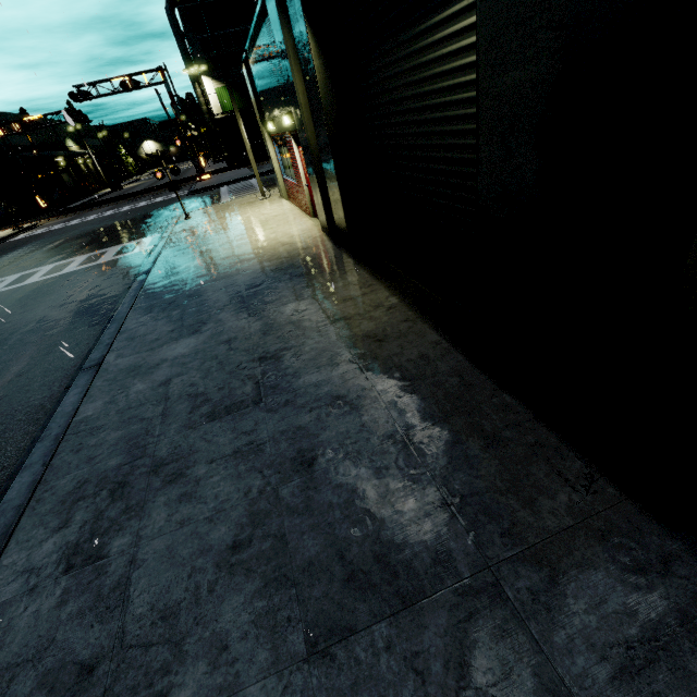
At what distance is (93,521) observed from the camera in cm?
322

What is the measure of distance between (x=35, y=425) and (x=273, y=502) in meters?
4.63

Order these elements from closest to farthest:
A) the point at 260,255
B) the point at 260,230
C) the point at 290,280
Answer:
1. the point at 290,280
2. the point at 260,255
3. the point at 260,230

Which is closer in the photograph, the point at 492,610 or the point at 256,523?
the point at 492,610

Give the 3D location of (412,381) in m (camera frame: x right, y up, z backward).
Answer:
(0.71, -0.37, -3.90)

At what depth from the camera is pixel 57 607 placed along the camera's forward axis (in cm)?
264

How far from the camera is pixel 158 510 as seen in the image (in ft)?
10.4

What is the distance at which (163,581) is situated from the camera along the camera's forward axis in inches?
104

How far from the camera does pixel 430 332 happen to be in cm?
461

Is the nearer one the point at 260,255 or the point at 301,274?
the point at 301,274

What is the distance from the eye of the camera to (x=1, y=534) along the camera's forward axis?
3287 millimetres

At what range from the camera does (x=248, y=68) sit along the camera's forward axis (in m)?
13.2

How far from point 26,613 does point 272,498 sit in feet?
6.42

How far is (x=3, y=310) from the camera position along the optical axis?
10859 mm

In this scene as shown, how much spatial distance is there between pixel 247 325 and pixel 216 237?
7475 millimetres

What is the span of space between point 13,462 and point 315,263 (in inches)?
234

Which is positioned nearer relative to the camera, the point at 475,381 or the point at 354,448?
the point at 354,448

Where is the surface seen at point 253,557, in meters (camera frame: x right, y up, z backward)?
(-0.72, -1.58, -2.64)

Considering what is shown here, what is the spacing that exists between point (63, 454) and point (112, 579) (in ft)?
6.94

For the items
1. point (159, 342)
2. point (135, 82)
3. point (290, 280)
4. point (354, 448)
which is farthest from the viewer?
point (135, 82)

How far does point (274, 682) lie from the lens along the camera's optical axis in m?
2.02

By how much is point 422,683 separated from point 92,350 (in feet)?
24.9

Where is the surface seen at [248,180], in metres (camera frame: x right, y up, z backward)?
(-8.05, 13.59, -28.14)
